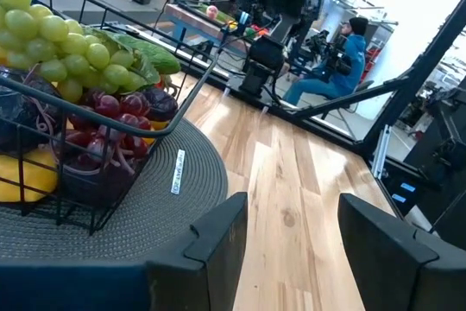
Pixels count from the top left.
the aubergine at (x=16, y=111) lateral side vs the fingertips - left
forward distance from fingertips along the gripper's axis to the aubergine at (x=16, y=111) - 3.5 inches
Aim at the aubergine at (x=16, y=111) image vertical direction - up
